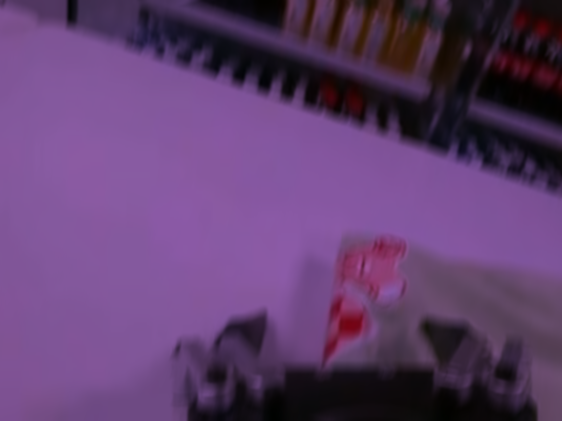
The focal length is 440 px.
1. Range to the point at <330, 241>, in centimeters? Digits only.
34.0
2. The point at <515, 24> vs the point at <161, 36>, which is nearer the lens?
point at <515, 24>
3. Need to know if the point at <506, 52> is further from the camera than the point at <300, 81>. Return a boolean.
false
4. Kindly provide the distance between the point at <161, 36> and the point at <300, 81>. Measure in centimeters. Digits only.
45.0
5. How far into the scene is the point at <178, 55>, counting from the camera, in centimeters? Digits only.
125.4
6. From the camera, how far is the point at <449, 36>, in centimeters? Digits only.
114.6
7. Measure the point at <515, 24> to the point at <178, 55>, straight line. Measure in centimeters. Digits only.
91.6
